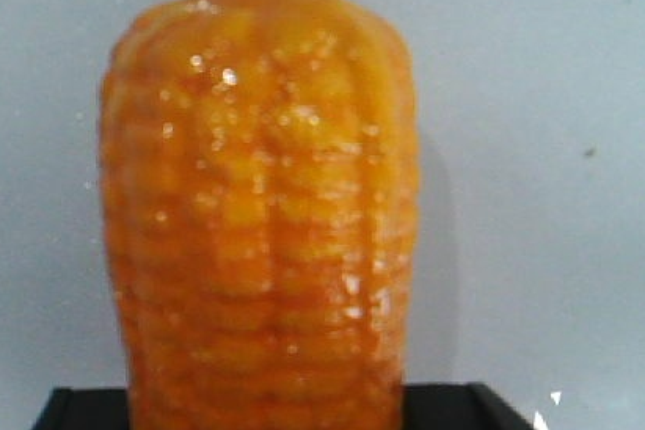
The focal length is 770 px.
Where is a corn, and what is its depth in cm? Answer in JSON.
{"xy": [256, 126], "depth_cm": 8.5}
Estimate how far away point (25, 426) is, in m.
0.149
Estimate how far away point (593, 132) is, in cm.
12.9
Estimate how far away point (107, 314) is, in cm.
14.4
